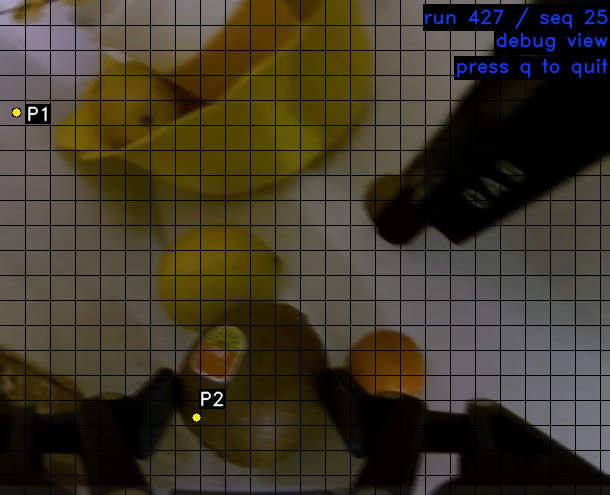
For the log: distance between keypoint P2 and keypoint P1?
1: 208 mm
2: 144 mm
1

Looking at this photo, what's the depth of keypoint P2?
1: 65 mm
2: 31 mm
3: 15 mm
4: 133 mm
4

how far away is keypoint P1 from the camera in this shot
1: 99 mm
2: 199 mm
2

